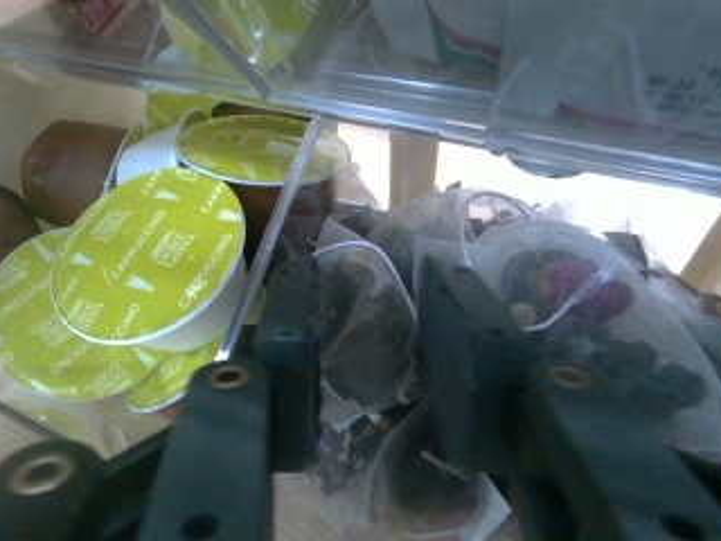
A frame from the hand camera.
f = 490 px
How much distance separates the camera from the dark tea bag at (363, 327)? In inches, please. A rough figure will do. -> 4 inches.
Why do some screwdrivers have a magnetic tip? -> The magnet holds steel screws on the tip so they don't fall off while being positioned.
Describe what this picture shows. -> A dark gripper reaches into a clear organizer holding coffee capsules with green lids on the left and sheer bags of what looks like tea on the right.
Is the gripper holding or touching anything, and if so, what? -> Nothing is clearly held; a sheer bag sits between its open jaws.
